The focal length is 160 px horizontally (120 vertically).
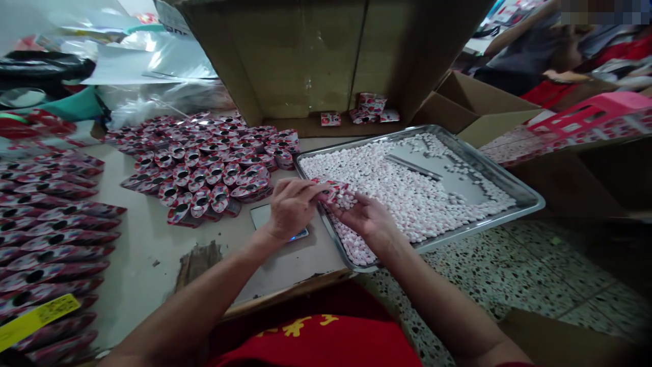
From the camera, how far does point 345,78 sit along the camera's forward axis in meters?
0.486

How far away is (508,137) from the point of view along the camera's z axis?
1.743m

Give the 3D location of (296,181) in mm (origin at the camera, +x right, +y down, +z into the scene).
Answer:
(-39, -3, 256)

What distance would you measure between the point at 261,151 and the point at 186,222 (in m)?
0.296

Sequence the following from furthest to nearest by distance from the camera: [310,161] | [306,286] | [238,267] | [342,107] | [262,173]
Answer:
[342,107] > [310,161] > [262,173] > [306,286] > [238,267]

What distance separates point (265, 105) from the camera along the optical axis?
21.69 inches

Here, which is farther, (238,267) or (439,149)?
(439,149)

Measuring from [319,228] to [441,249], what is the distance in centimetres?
115.8

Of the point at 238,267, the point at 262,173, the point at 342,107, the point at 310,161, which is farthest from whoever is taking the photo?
the point at 342,107

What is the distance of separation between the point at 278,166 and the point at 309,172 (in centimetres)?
9.3

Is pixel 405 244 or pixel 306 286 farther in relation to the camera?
pixel 306 286

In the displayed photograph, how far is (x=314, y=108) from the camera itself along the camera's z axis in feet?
1.867

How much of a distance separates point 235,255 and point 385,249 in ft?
0.772

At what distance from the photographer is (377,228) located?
264 millimetres

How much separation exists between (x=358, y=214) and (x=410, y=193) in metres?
0.186

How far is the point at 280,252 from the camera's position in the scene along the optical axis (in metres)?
0.338

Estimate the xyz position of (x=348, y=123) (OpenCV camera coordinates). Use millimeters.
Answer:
(102, -289, 582)

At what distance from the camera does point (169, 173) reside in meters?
0.382

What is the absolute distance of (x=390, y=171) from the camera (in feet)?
1.498

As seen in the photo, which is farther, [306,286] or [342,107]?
[342,107]

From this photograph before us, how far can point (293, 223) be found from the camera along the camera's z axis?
262mm

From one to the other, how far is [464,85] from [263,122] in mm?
850

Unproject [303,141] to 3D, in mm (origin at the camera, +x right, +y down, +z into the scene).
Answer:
(-60, -184, 532)
